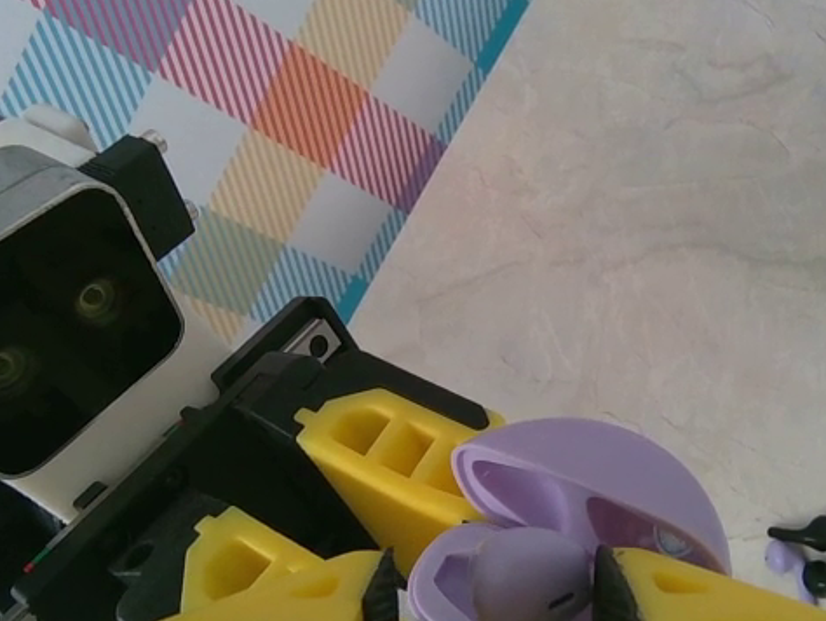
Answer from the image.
To face the lavender earbud near (532,576) head-on, the hand should translate 0.5 centimeters to the right and 0.4 centimeters up.
Right now, the black earbud near (823,578) is 27.3 centimeters from the gripper tips.
The sideways and vertical offset from the gripper's axis to the charging case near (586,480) is 1.3 centimeters to the right and 1.0 centimeters up.
The charging case lies ahead of the gripper tips, along the gripper axis, by 1.0 centimeters.
